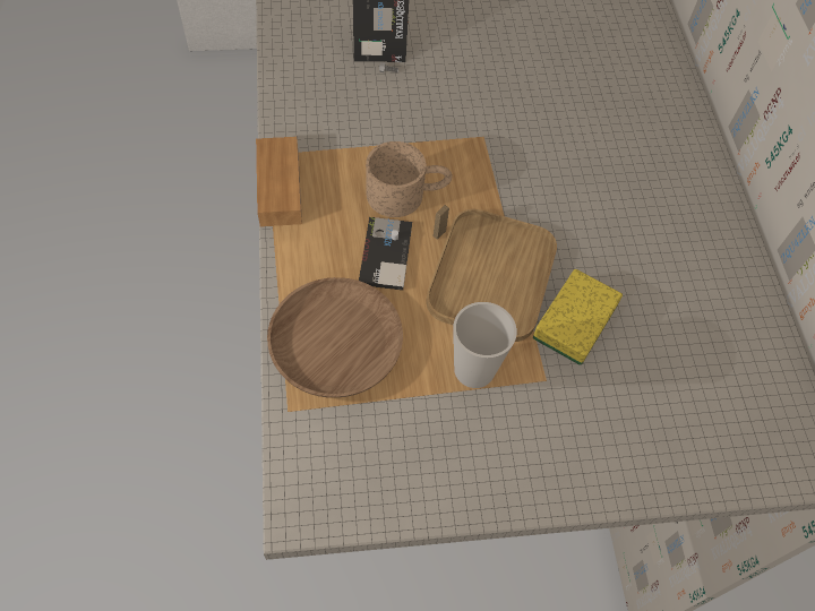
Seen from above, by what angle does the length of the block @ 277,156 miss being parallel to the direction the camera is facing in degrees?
10°
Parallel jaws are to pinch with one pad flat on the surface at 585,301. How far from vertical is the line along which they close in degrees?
0°
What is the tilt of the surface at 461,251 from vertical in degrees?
90°
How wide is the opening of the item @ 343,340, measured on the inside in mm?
153 millimetres
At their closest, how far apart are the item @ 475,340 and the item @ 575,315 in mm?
58 millimetres
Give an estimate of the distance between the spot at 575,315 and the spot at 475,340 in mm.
128 millimetres
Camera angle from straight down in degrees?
30°
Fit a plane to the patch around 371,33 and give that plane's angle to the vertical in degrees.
0°
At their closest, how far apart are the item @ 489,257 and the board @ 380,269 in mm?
31 millimetres
